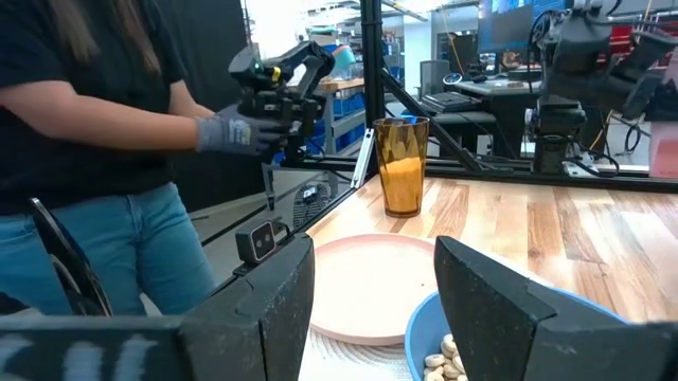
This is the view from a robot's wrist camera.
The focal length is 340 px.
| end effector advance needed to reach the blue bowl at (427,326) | 12.5 cm. |
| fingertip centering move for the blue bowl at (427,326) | Right 6.0 cm, then down 14.3 cm. |
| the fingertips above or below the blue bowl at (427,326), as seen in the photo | Above. |
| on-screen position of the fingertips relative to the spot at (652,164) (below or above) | Below. |
